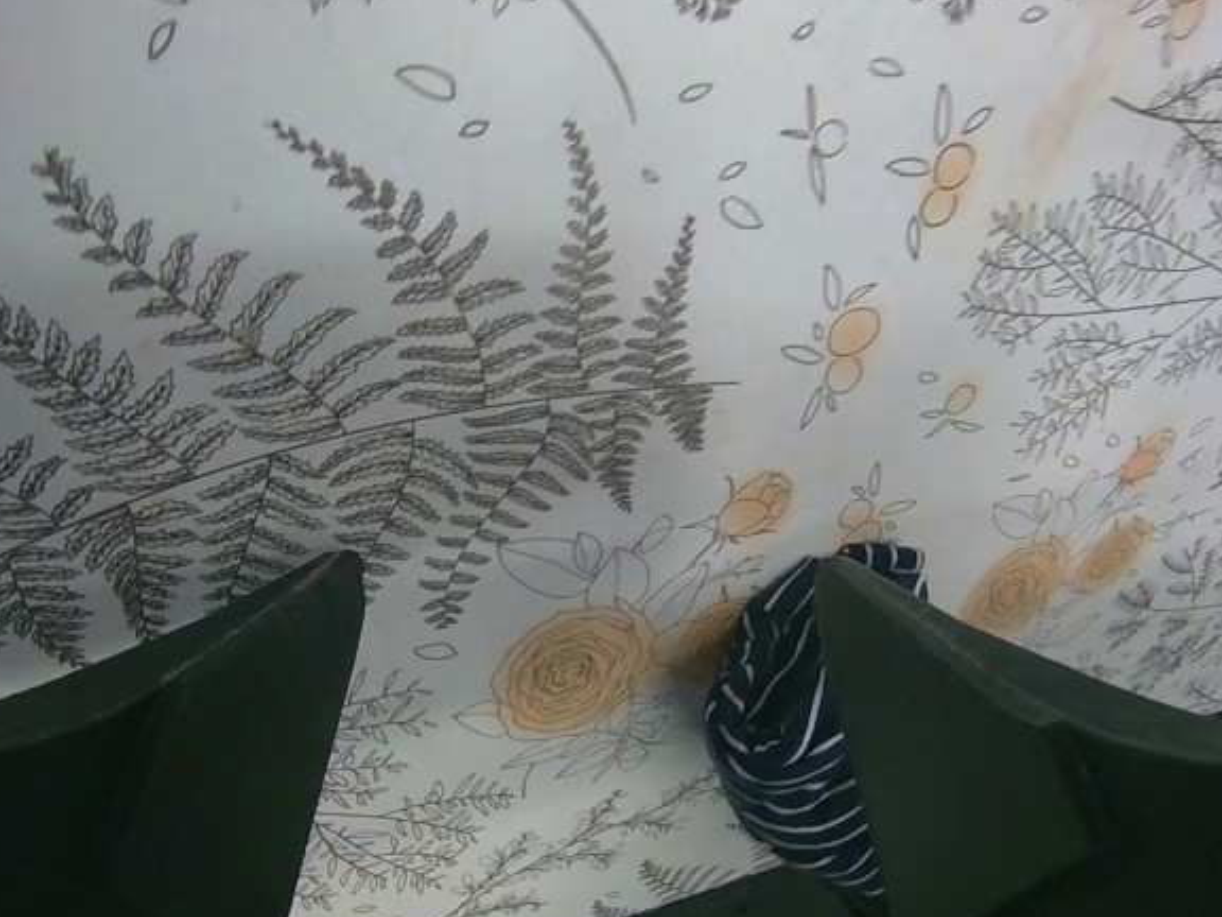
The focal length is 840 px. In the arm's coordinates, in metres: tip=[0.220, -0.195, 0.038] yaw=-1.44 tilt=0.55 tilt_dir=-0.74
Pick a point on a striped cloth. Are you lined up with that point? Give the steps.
Striped cloth: pixel (773, 722)
Spot straight below the gripper: (541, 513)
Error right in the image ≈ 0.043 m
Error up in the image ≈ -0.050 m
Image right, in the arm's axes = (cos(yaw), sin(yaw)) = (cos(-1.44), sin(-1.44)) = (0.130, -0.991)
Image up, in the arm's axes = (-sin(yaw), cos(yaw)) = (0.991, 0.130)
Move = error right × image right + error up × image up = 0.043 × (0.130, -0.991) + (-0.050) × (0.991, 0.130) = (-0.044, -0.049) m
Target = tip + move = (0.220, -0.195) + (-0.044, -0.049) = (0.176, -0.244) m
Distance to move = √((-0.044)² + (-0.049)²) = 0.066 m
Lined up (within 0.02 m)? 0.066 ≥ 0.02, so no
